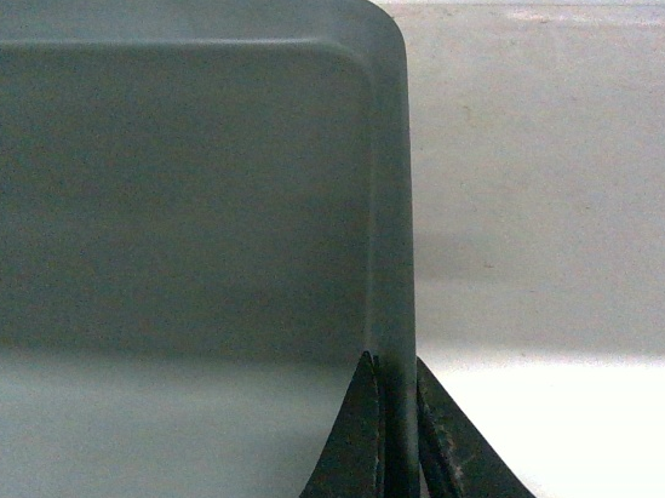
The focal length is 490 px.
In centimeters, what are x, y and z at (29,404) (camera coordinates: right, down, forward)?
(-6.6, 3.4, 10.5)

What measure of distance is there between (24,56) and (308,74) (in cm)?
10.6

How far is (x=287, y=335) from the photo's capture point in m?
0.111

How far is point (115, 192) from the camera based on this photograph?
0.139 metres

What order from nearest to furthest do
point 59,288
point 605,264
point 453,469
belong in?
point 453,469
point 59,288
point 605,264

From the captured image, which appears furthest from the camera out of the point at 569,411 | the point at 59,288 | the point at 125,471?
the point at 569,411

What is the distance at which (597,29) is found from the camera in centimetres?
26.6

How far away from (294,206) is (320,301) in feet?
0.101

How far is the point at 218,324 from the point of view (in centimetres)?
11.4

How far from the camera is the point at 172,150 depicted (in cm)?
14.9

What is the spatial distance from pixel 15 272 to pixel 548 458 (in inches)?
6.22

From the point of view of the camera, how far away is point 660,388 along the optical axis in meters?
0.153

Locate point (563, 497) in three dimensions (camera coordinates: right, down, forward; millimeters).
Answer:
(66, 71, 136)

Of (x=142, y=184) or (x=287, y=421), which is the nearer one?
(x=287, y=421)

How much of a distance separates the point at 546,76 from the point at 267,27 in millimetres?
153

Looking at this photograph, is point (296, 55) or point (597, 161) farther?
point (597, 161)

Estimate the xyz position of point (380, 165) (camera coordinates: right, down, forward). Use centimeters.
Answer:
(1.4, -2.4, 14.0)

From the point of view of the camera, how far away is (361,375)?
0.292 ft

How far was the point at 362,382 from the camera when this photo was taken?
0.284 feet

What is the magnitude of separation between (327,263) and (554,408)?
90 mm

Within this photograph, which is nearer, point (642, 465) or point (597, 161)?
point (642, 465)

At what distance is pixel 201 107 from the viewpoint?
0.161m

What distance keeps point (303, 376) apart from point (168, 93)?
0.111 metres
